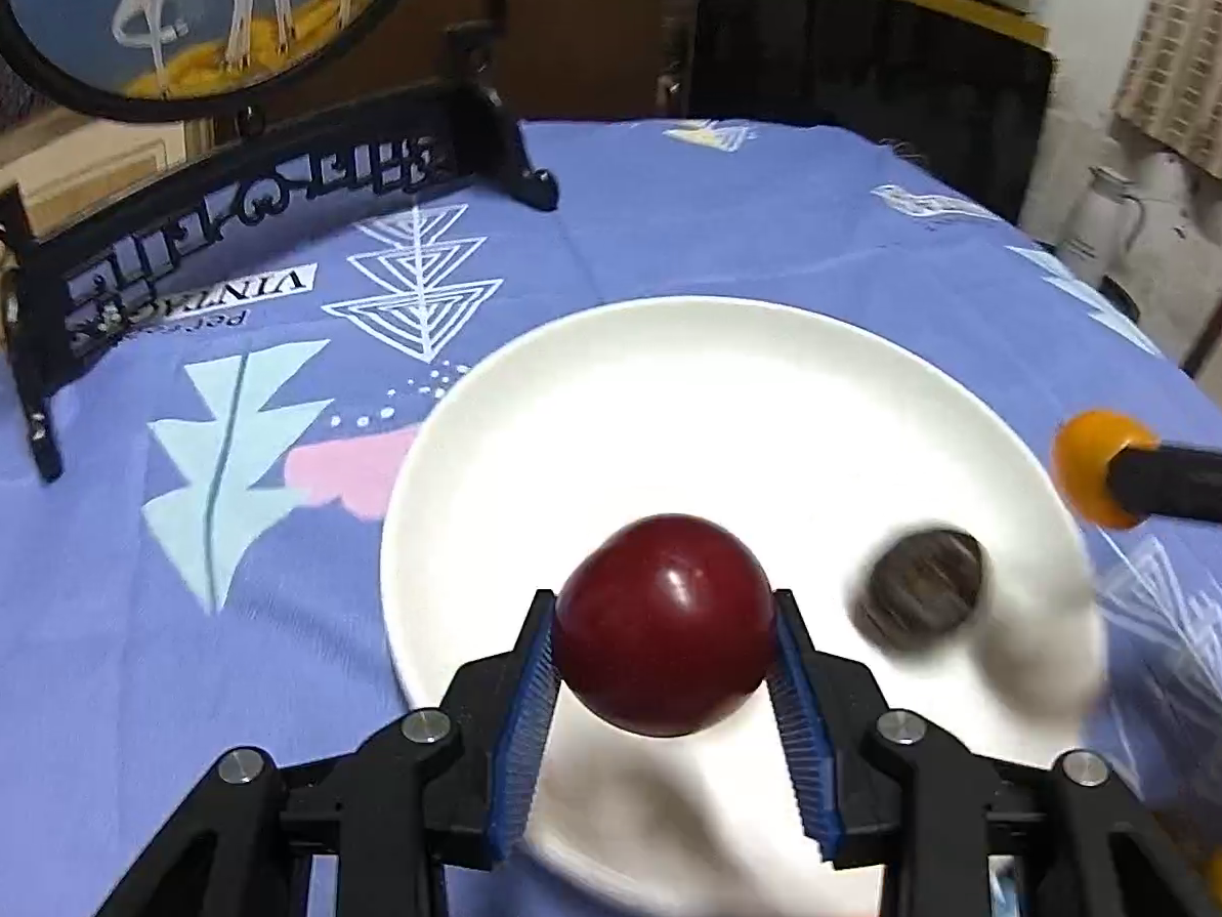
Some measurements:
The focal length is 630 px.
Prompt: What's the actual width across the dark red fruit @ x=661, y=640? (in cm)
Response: 3.9 cm

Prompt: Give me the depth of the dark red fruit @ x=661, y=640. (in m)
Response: 0.094 m

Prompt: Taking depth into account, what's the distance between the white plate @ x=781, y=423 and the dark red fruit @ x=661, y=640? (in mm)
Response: 196 mm

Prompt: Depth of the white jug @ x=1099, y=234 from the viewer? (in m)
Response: 1.126 m

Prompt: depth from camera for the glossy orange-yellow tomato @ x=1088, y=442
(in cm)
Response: 15.5 cm

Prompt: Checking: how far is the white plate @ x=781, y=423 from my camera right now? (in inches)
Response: 10.9 in

